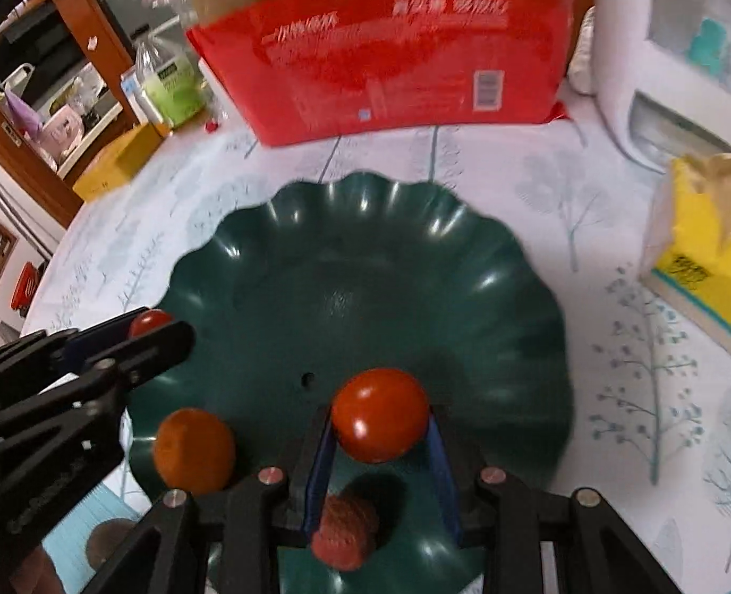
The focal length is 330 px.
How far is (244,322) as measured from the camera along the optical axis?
0.598 ft

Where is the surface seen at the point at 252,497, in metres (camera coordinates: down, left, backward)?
(0.049, 0.029, -0.066)

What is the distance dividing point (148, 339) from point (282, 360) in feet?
0.241

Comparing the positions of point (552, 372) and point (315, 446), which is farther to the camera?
point (552, 372)

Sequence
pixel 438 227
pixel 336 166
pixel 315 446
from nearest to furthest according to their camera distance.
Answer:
pixel 315 446 → pixel 438 227 → pixel 336 166

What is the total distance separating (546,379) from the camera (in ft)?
0.381

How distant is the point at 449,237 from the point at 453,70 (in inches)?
5.57

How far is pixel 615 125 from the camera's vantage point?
0.181m

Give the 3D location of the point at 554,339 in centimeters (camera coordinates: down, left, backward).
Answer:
(1.7, -8.0, -12.0)

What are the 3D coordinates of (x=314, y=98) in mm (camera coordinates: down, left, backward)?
(-160, 42, -223)

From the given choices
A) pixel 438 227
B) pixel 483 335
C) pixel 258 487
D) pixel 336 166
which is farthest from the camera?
pixel 336 166

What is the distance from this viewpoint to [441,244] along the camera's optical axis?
166 mm

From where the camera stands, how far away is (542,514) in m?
0.059

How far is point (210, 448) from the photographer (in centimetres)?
12.3

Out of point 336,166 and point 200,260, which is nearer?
point 200,260

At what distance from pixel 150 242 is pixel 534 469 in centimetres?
34.6

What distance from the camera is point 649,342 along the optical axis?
127 millimetres

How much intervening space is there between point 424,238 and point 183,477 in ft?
0.560

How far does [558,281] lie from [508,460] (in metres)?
0.103

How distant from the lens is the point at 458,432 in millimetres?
96

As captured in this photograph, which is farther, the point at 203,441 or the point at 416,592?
the point at 203,441

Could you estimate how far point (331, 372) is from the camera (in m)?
0.156

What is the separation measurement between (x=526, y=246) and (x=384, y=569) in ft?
0.603
